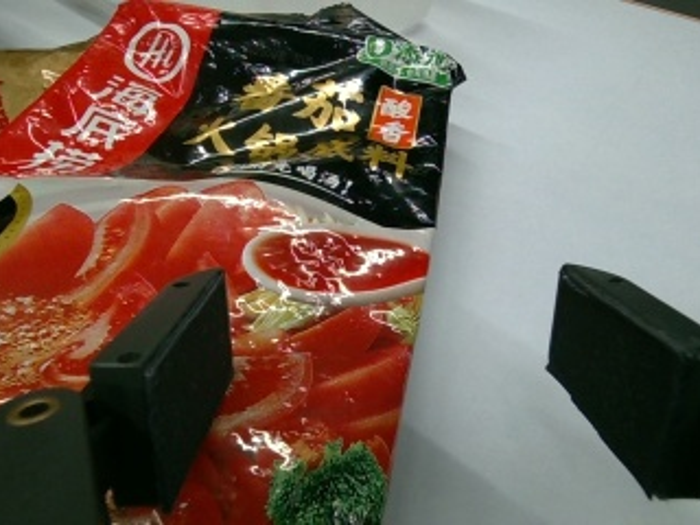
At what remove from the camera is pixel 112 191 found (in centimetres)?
11.7

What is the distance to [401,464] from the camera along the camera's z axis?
127mm

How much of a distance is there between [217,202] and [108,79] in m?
0.09

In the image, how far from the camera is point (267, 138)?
0.16 metres

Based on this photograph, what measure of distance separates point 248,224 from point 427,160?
0.07 metres

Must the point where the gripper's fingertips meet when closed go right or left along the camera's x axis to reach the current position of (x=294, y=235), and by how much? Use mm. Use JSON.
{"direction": "left", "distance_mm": 23}

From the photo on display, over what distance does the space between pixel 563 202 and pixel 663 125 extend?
0.300 feet

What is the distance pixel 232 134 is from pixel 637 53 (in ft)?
0.86

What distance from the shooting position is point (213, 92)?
0.17 meters

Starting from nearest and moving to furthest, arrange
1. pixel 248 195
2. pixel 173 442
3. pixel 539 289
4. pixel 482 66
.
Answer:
pixel 173 442 → pixel 248 195 → pixel 539 289 → pixel 482 66

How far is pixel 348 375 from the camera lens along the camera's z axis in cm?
9.6

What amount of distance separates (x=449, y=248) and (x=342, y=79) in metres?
0.08

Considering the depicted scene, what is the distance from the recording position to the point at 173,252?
10.5 cm

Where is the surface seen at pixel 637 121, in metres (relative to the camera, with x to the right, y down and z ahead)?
(0.146, -0.072, 0.239)

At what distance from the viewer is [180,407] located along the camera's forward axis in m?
0.06

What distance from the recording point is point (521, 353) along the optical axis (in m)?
0.15

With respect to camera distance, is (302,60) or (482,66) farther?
(482,66)

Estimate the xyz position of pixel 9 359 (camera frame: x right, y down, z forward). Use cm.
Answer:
(-5.9, 1.7, 8.2)

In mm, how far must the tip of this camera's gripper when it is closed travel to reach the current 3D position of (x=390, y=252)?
14

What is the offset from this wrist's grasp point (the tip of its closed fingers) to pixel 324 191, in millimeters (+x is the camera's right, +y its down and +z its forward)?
(-16, -27, 22)

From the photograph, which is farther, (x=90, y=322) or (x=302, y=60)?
(x=302, y=60)

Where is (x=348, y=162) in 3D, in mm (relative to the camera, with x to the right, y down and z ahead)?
(0, -31, 148)

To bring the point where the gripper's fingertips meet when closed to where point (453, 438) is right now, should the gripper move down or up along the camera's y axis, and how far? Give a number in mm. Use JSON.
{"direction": "down", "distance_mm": 42}

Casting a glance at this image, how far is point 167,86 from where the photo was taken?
0.17 m

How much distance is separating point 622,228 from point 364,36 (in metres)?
0.13

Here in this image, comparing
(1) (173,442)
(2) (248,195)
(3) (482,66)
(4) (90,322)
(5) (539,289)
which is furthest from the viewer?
(3) (482,66)

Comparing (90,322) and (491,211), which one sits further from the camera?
(491,211)
